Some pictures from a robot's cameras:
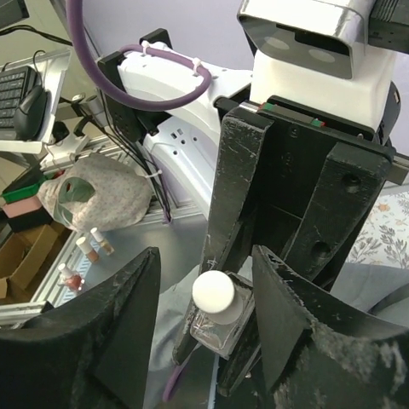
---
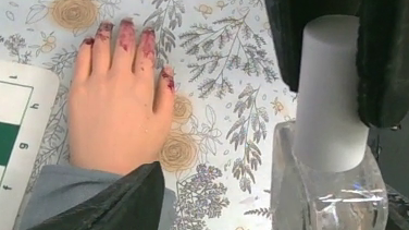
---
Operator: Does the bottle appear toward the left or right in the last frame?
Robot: Right
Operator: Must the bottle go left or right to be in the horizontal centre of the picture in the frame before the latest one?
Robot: Right
